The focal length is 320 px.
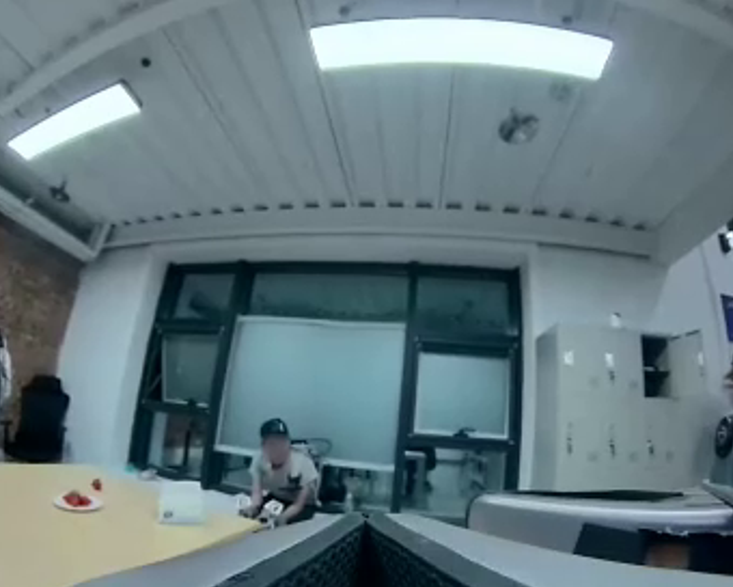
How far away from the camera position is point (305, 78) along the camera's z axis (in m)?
1.690

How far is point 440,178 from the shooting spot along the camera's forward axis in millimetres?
2343

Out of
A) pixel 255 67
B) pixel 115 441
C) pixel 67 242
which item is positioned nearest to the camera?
pixel 255 67

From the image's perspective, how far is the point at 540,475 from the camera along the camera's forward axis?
1695 mm

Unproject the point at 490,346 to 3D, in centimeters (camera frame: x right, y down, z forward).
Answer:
(101.1, 40.9, 253.6)

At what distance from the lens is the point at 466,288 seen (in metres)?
2.847

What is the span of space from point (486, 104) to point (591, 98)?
23.36 inches

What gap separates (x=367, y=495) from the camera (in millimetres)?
2175

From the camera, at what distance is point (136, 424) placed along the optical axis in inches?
99.17

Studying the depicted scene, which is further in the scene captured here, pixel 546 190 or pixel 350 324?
pixel 350 324

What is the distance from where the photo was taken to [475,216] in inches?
102.08

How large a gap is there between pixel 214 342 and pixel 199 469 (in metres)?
1.208

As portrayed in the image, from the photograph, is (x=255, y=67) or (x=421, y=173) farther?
(x=421, y=173)

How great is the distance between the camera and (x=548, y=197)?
233.6 centimetres

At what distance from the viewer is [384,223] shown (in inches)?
104.64

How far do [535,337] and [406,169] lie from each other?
1525 mm

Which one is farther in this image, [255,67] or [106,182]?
[106,182]

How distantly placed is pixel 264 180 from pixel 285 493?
2273 mm

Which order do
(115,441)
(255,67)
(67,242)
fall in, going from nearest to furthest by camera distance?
1. (255,67)
2. (115,441)
3. (67,242)

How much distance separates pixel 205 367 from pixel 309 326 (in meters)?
1.095

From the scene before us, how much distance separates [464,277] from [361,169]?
1278mm

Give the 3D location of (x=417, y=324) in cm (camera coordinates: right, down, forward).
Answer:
(43.1, 26.0, 274.0)

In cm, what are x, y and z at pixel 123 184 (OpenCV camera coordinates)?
(-211.9, -104.7, 249.3)
